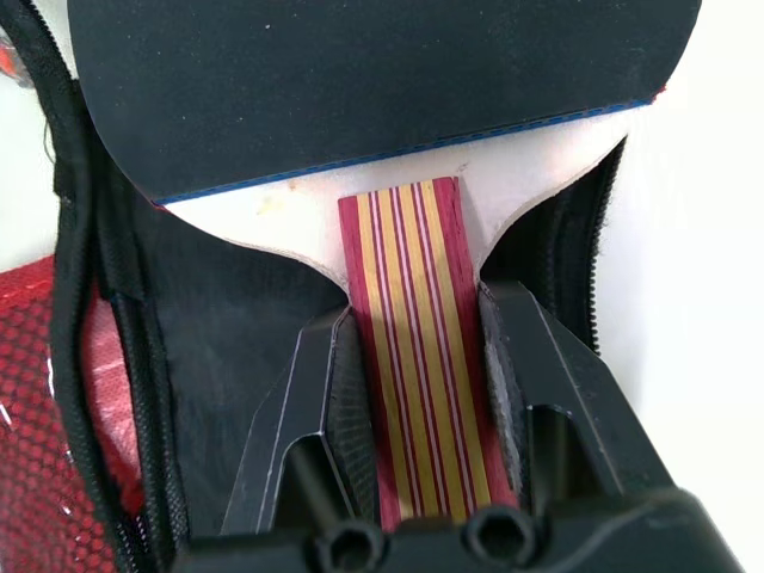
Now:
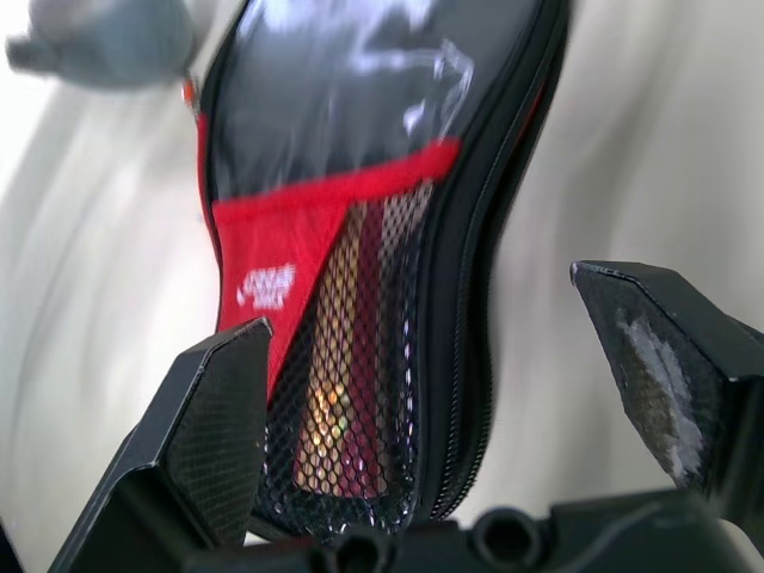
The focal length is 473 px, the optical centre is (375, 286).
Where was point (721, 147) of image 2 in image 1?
out of view
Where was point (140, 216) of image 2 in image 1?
out of view
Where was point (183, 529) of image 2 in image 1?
on the gripper
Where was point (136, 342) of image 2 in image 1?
out of view
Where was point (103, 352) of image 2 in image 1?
out of view
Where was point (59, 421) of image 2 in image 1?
out of view
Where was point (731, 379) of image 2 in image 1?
on the gripper
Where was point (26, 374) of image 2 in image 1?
out of view
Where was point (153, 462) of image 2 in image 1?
on the gripper
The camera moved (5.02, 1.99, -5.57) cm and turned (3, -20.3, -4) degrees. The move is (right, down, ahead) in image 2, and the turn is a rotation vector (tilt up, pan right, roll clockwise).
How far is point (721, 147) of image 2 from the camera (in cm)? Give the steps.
In image 1: out of view, so can't triangulate
Depth by eye ≈ 13.8 cm
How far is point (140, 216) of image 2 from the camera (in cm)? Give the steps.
In image 1: out of view, so can't triangulate
Depth by eye ≈ 25.6 cm
